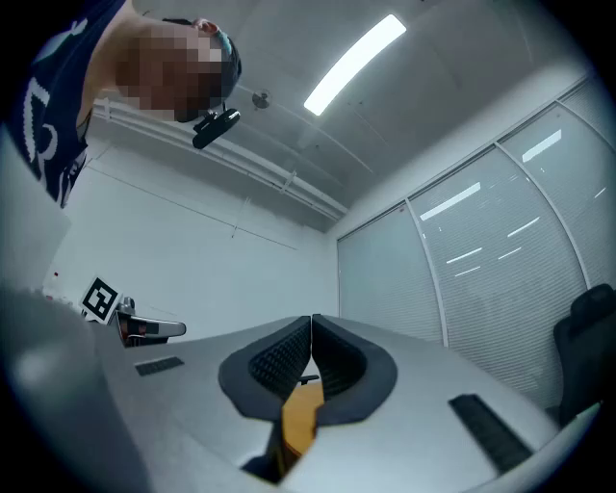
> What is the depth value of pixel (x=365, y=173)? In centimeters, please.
approximately 210.0 cm
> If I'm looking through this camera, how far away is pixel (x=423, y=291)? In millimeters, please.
approximately 975 mm
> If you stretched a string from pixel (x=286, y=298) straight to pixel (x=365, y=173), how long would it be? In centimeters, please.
approximately 214.5 cm
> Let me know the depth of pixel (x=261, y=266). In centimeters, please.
approximately 162.8 cm
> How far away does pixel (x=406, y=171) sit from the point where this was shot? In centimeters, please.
approximately 144.2 cm
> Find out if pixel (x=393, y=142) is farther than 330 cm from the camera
nope
